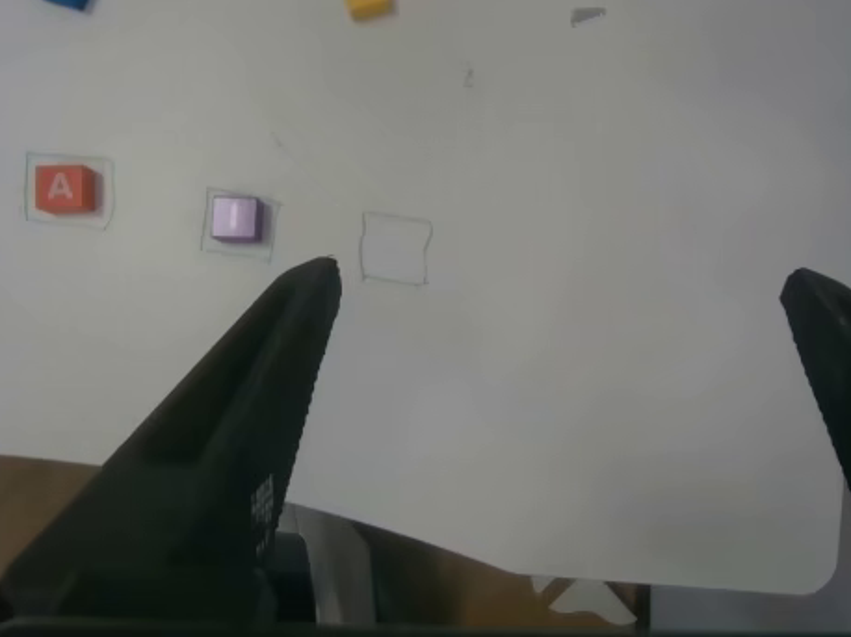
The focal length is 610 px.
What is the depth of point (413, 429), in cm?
43.3
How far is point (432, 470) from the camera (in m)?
0.432
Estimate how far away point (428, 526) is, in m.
0.429
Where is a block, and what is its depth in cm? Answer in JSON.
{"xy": [65, 182], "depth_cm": 40.1}
